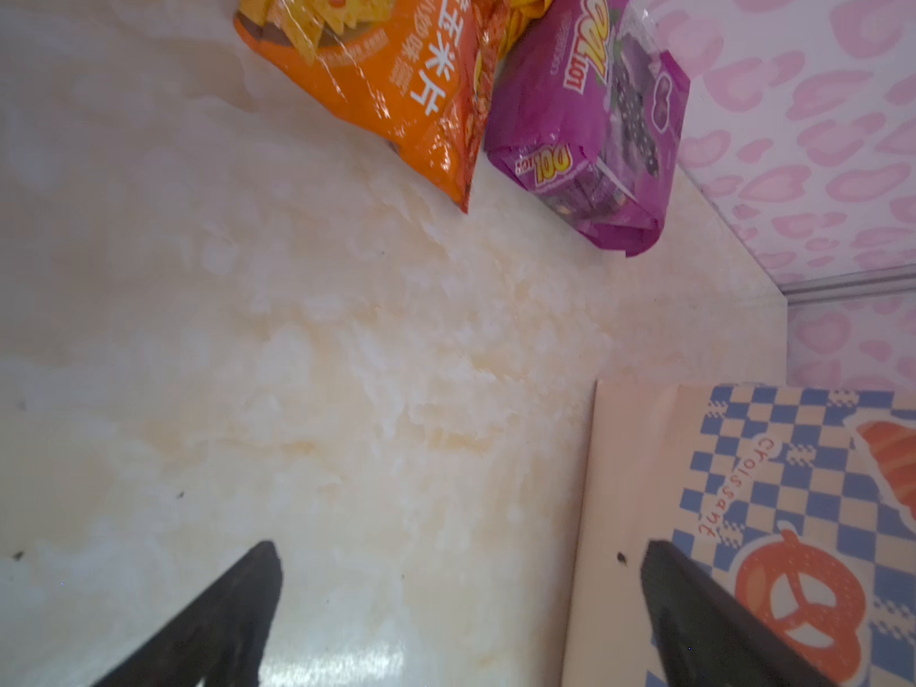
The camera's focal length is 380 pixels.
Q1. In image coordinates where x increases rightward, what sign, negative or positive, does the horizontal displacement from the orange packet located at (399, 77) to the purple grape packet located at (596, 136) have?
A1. Positive.

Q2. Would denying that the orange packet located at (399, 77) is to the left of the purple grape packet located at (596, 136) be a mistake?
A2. Yes.

